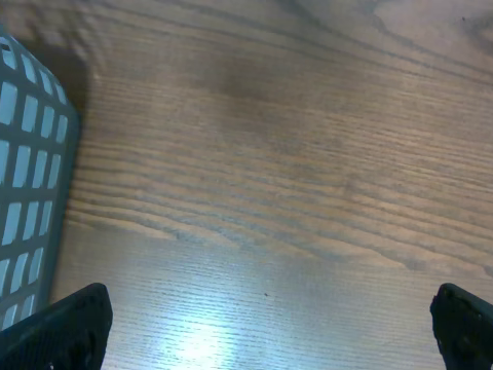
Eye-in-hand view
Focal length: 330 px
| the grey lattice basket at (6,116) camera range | 188 millimetres. |
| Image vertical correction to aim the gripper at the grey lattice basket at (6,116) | Up. |
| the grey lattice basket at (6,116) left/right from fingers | 149 millimetres left. |
